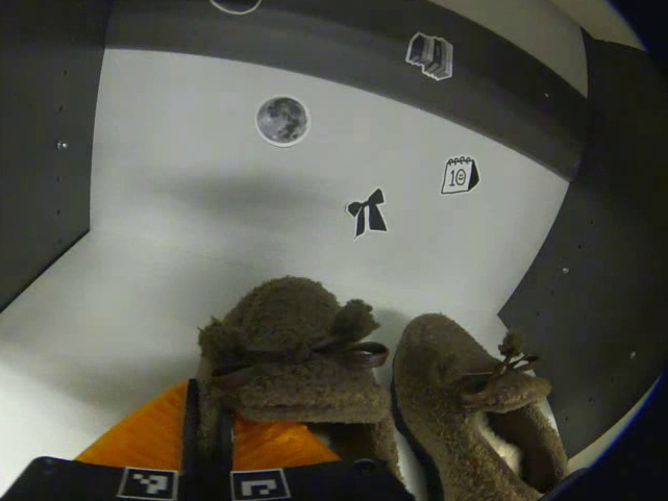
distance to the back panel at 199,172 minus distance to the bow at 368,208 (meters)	-0.051
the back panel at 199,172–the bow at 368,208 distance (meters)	0.148
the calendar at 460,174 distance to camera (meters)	0.287
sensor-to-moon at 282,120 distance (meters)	0.230
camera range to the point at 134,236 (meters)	0.267
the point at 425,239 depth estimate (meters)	0.328
